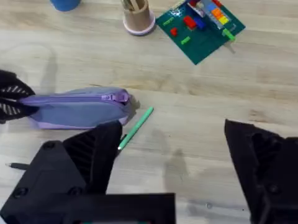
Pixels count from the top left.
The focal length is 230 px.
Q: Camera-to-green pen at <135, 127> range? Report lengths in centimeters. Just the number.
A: 49.5
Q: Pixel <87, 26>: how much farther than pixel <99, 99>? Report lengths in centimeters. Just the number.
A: 16.7
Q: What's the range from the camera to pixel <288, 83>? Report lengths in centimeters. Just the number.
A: 47.7
